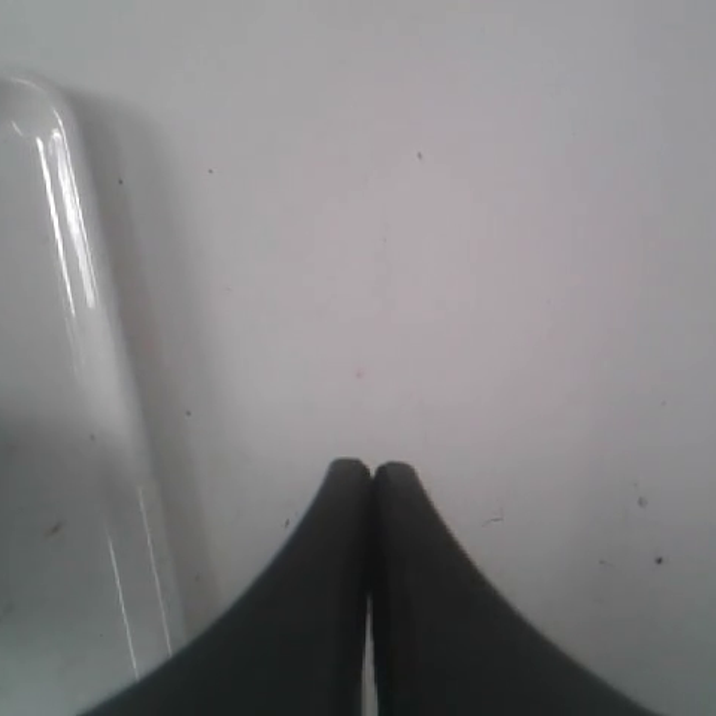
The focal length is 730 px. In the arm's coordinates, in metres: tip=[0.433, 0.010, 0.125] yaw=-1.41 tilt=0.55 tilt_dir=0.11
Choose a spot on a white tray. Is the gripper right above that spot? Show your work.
White tray: pixel (38, 600)
Where the gripper would land: (350, 493)
Error right in the picture: about -0.093 m
Error up in the picture: about -0.032 m
Picture right, in the arm's axes = (cos(yaw), sin(yaw)) = (cos(-1.41), sin(-1.41)) = (0.160, -0.987)
Picture up, in the arm's axes = (-sin(yaw), cos(yaw)) = (0.987, 0.160)
Move = error right * picture right + error up * picture up = -0.093 * (0.160, -0.987) + (-0.032) * (0.987, 0.160) = (-0.046, 0.087) m
Goal = tip + move = (0.433, 0.010) + (-0.046, 0.087) = (0.387, 0.097) m
Length of the move = sqrt((-0.046)^2 + 0.087^2) = 0.098 m
Lined up (within 0.02 m)? 0.098 >= 0.02, so no
